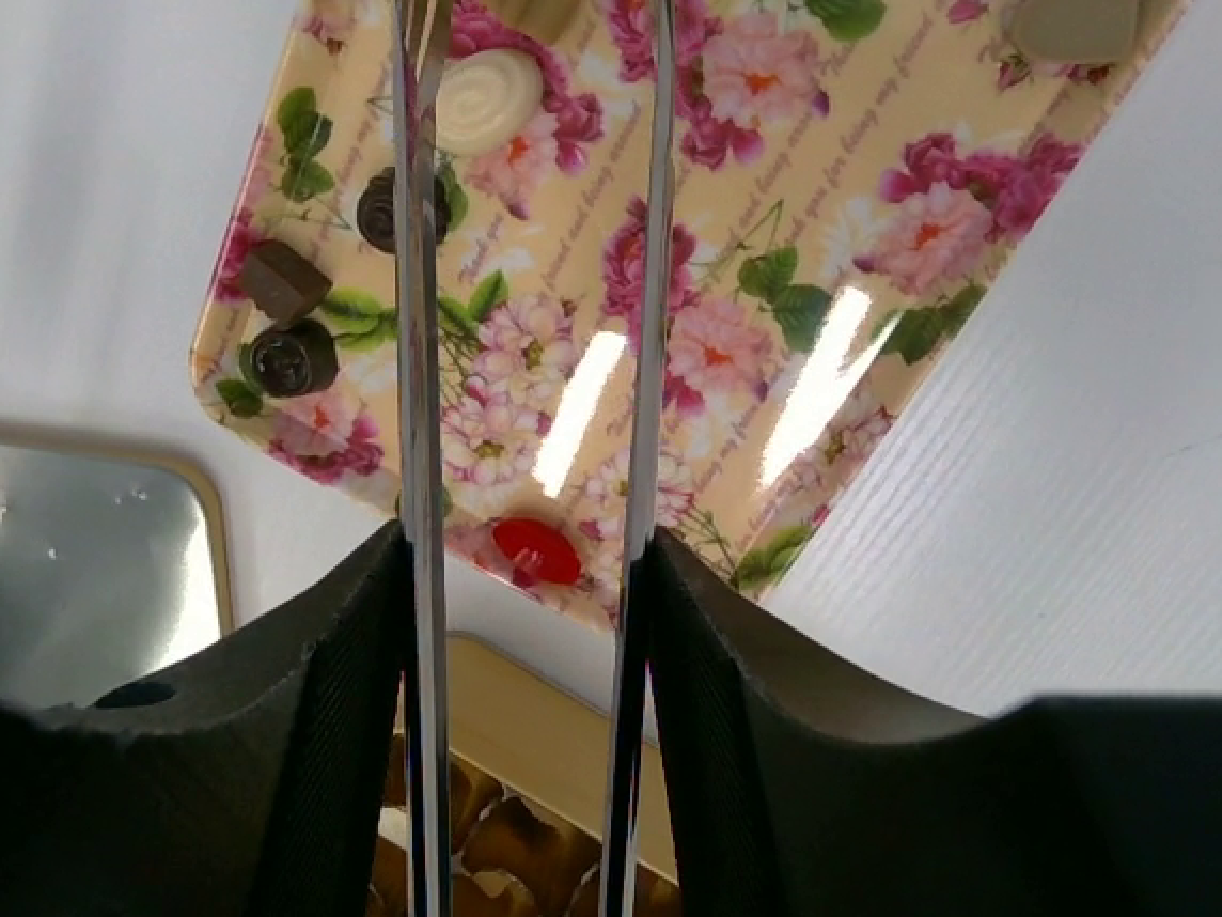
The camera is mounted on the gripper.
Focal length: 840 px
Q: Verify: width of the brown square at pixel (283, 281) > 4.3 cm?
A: no
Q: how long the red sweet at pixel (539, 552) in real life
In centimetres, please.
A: 3.3
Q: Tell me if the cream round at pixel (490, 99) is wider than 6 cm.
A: no
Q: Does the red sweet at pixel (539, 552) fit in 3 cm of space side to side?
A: yes
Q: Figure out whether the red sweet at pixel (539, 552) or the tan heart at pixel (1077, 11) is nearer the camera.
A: tan heart
